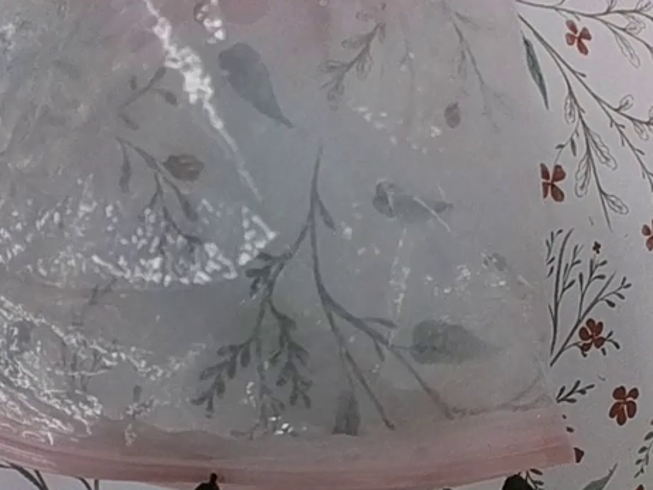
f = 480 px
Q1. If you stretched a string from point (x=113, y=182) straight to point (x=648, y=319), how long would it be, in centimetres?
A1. 19.6

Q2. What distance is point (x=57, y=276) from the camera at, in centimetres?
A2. 12.8

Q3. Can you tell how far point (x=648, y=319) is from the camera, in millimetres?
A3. 159

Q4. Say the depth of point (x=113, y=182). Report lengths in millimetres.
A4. 131

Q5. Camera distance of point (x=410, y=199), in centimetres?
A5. 14.4

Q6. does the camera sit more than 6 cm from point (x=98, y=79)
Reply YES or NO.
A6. YES

